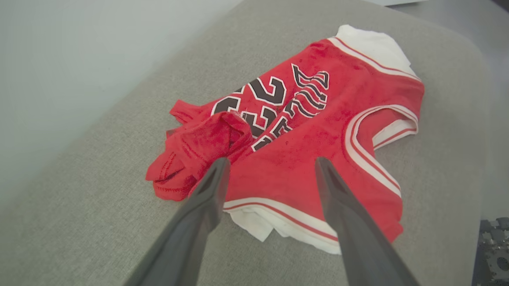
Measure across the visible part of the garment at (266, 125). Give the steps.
True span ≈ 26.6 cm
Endpoints: (172, 109), (381, 146)
Span in pixels = √((381 - 172)² + (146 - 109)²) = 212 px
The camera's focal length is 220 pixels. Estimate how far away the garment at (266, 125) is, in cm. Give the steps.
Depth = focal length × true span / span in pixels = 220 × 26.6 / 212 = 27.6 cm
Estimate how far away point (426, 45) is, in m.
0.393
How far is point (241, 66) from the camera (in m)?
0.352
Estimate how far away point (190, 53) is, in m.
0.388
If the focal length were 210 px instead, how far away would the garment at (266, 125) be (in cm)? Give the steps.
Depth = focal length × true span / span in pixels = 210 × 26.6 / 212 = 26.3 cm
